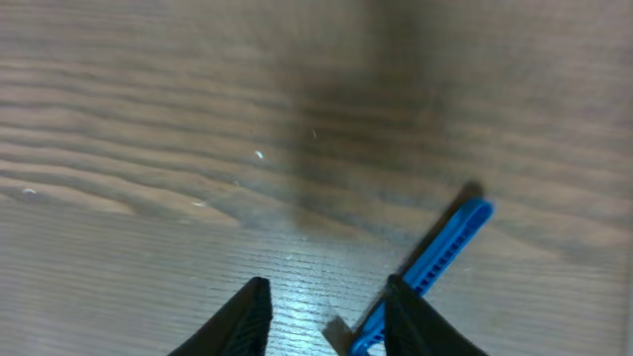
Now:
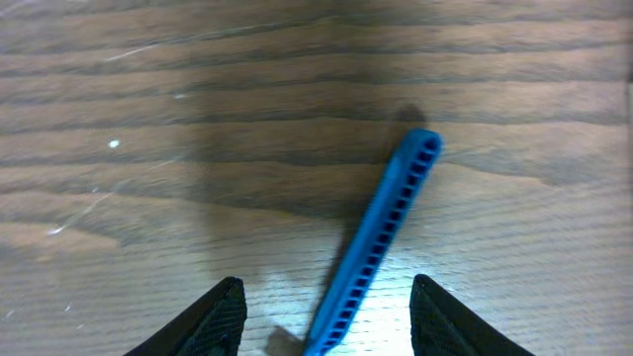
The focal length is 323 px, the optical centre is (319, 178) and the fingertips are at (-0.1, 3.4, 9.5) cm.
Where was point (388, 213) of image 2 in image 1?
[443, 251]
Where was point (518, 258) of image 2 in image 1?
[531, 312]
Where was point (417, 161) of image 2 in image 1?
[472, 220]
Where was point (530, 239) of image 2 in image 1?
[542, 299]
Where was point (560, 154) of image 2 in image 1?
[578, 241]
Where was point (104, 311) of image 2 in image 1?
[213, 272]
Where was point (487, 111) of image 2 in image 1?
[529, 197]
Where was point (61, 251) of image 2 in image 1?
[198, 220]
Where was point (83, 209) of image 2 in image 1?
[224, 194]
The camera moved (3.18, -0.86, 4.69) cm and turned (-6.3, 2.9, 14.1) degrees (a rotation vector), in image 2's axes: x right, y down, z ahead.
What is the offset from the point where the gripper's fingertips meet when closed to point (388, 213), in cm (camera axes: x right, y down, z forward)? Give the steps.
Same point in image 1: (443, 251)
Lens distortion: small
Corrected for the turn = (443, 251) rotated by (6.3, -2.9, -14.1) degrees = (432, 185)
Disparity in x = 432 - 388 = 44 px
Pixels from centre = 432 - 319 = 113 px
Depth = (focal length · move right - pixels from centre · move ahead) / disparity = (323 · 3.18 - 113 · 4.69) / 44 = (1027.14 - 529.97) / 44 = 497.17 / 44 = 11.3 cm
Right of the camera = (x - centre x) · depth / focal length = (388 - 319) · 11.3 / 323 = 2.4 cm
Down from the camera = (y - centre y) · depth / focal length = (213 - 178) · 11.3 / 323 = 1.2 cm
Offset = (right, down, depth) - fingertips = (2.4, 1.2, 11.3) - (-0.1, 3.4, 9.5) = (2.5, -2.2, 1.8) cm
Is that point where the fingertips would close? no
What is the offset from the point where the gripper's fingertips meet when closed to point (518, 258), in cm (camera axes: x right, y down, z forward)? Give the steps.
Same point in image 1: (531, 312)
Lens distortion: small
Corrected for the turn = (531, 312) rotated by (6.3, -2.9, -14.1) degrees = (523, 219)
Disparity in y = 219 - 258 = -39 px
Pixels from centre = 219 - 178 = 41 px
Depth = (focal length · move down - pixels from centre · move ahead) / disparity = (323 · (-0.86) - 41 · 4.69) / (-39) = (-277.78 - 192.29) / (-39) = -470.07 / (-39) = 12.1 cm
Right of the camera = (x - centre x) · depth / focal length = (518 - 319) · 12.1 / 323 = 7.5 cm
Down from the camera = (y - centre y) · depth / focal length = (258 - 178) · 12.1 / 323 = 3.0 cm
Offset = (right, down, depth) - fingertips = (7.5, 3.0, 12.1) - (-0.1, 3.4, 9.5) = (7.6, -0.4, 2.6) cm
Is that point where the fingertips would close? no
